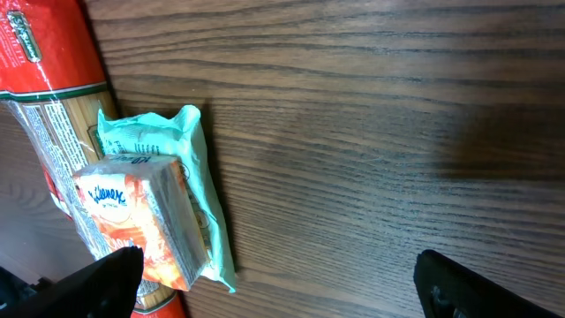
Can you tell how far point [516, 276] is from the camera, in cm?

11.5 cm

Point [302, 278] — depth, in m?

0.176 m

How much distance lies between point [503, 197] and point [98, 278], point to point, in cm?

13.5 cm

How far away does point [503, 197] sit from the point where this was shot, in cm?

10.5 cm

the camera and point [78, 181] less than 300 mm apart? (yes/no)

yes

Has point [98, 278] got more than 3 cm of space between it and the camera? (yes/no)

yes

